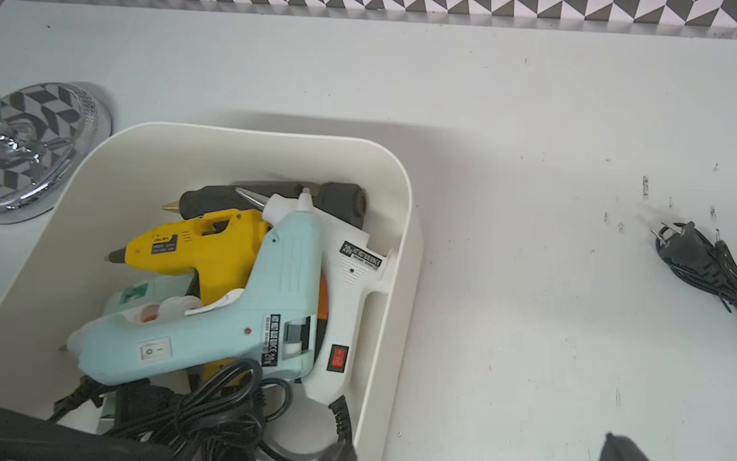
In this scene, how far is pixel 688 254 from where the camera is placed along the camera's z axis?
242 millimetres

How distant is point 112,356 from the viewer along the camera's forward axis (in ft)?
0.844

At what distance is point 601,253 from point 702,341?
0.083 metres

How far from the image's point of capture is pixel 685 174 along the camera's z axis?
10.88 inches

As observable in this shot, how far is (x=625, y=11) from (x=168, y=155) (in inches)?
16.88

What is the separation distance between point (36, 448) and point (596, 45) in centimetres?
46.6

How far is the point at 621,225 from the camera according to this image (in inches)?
10.75

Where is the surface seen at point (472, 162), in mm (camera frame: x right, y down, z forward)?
(91, -54, 323)

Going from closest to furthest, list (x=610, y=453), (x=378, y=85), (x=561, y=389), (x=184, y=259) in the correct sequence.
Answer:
1. (x=610, y=453)
2. (x=561, y=389)
3. (x=184, y=259)
4. (x=378, y=85)

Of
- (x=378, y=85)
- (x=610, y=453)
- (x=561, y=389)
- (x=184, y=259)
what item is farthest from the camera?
(x=378, y=85)

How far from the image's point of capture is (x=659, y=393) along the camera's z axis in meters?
0.228

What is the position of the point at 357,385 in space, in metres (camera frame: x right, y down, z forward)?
(-0.005, 0.102, 0.281)

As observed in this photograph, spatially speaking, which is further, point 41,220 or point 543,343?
point 41,220

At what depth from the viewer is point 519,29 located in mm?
371

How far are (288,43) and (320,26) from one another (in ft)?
0.128

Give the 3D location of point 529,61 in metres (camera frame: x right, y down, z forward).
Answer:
(0.157, -0.153, 0.354)

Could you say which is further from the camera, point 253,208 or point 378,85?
point 378,85

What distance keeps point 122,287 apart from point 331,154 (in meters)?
0.201

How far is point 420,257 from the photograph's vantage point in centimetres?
28.8

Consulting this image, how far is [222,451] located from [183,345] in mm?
62

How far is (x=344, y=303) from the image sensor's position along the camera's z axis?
10.82 inches

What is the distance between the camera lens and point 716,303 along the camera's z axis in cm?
23.7

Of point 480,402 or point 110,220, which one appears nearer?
point 480,402
